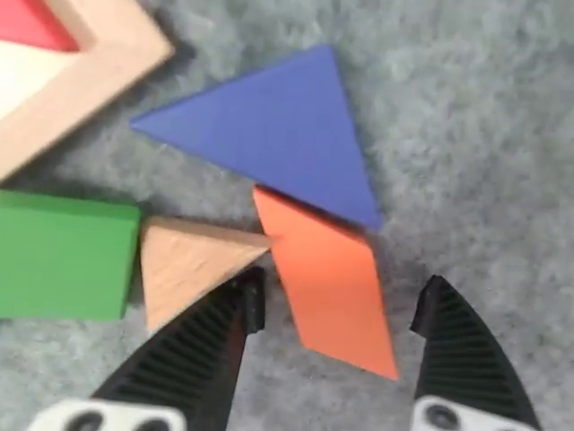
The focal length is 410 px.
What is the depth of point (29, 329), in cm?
11.9
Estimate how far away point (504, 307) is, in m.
0.134
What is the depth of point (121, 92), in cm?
8.9
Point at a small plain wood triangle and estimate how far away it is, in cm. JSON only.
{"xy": [184, 260], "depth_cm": 10.6}
